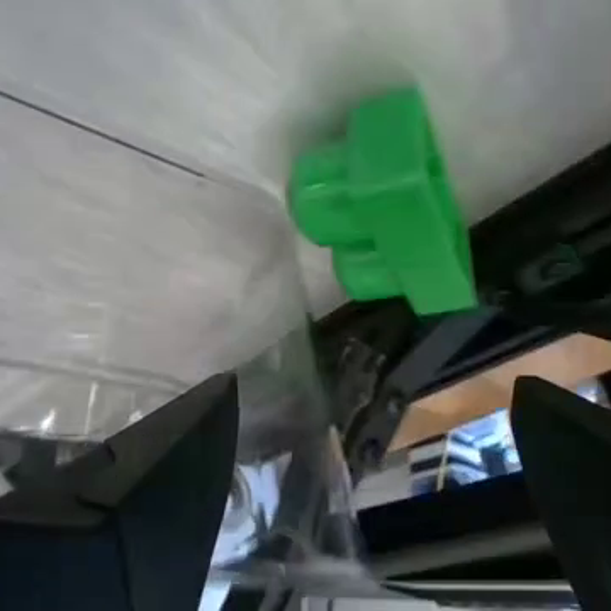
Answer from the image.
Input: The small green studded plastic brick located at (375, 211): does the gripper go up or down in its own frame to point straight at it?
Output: up
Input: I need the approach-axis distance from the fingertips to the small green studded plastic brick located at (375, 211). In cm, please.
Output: 3.9
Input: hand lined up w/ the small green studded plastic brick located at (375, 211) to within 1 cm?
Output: no
